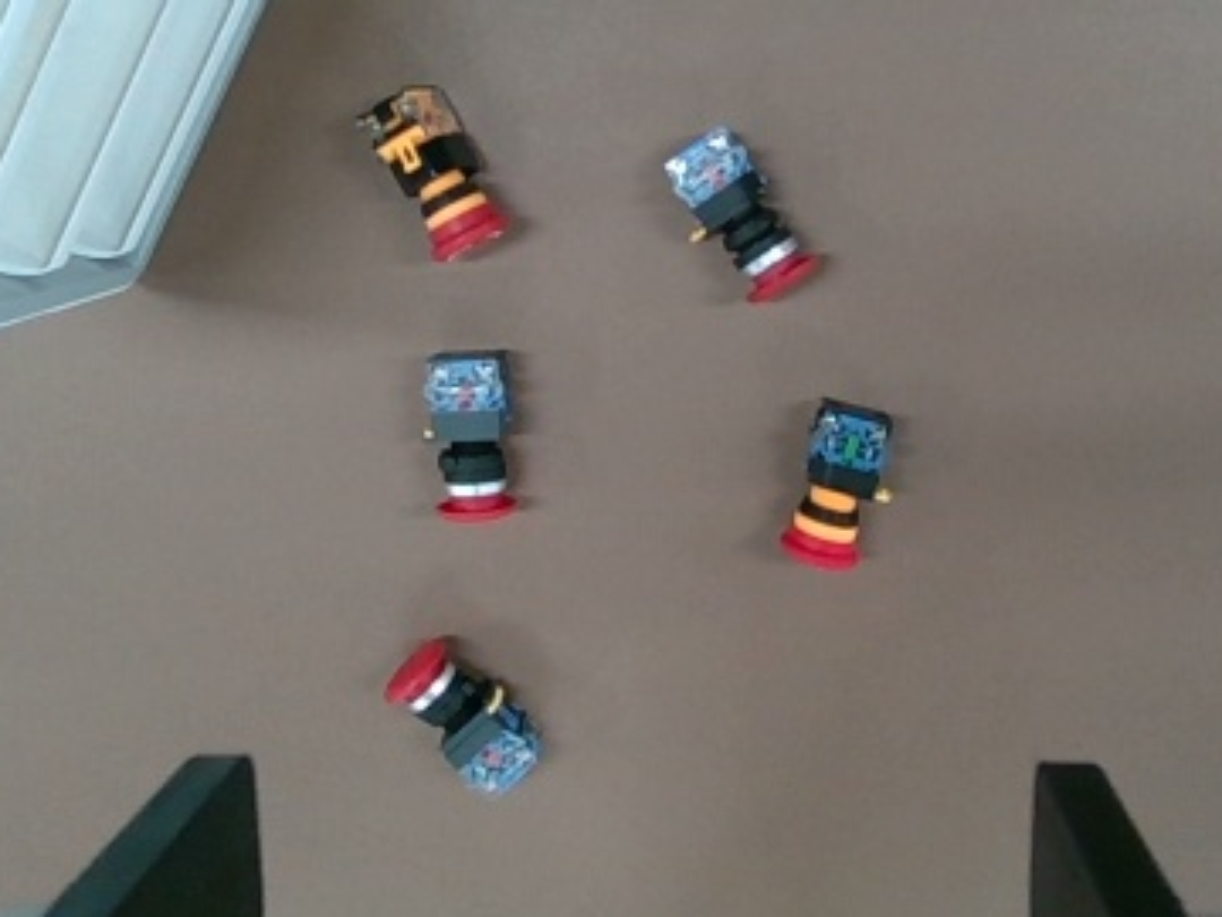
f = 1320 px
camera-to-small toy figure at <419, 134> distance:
22.6 inches
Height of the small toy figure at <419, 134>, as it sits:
1.4 inches
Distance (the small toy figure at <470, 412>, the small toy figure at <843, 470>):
6.8 inches
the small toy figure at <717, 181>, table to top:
1.2 inches
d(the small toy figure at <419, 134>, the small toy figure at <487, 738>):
11.4 inches
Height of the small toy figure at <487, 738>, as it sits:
1.1 inches
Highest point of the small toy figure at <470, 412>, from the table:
1.2 inches
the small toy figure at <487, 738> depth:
25.1 inches
